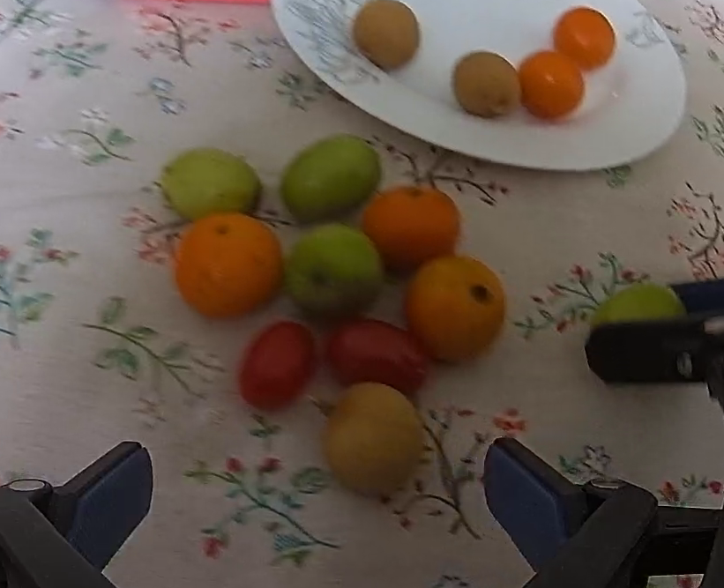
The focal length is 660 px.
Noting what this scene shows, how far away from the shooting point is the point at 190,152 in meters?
0.211

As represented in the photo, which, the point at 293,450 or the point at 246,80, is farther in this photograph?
the point at 246,80

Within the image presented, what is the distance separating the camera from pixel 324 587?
0.161 meters

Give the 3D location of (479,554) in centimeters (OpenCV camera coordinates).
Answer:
(3.3, 7.2, 17.1)

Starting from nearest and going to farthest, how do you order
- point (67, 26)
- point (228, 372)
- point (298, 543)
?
point (298, 543), point (228, 372), point (67, 26)

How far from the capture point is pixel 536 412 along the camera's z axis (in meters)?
0.197

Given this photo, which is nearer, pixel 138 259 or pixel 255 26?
pixel 138 259

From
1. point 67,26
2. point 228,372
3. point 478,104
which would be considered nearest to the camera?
point 228,372

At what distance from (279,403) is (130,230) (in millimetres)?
84

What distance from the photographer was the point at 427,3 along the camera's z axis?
1.001ft

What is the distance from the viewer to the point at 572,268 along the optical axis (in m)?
0.228

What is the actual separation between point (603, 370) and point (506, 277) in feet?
0.167

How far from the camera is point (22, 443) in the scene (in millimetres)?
170

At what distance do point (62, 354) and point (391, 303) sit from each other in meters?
0.105

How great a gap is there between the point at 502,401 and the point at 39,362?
144mm

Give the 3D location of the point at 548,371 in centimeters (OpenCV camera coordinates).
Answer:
(6.0, 2.5, 20.5)

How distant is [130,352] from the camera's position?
192mm

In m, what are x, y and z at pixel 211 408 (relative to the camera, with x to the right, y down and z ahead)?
(-0.044, 0.033, 0.186)

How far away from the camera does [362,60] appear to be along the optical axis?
0.864 ft

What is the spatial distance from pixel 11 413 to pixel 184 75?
0.162 m

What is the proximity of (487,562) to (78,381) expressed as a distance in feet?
0.427

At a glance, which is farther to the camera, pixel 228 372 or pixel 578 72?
pixel 578 72

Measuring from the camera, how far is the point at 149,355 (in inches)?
7.58
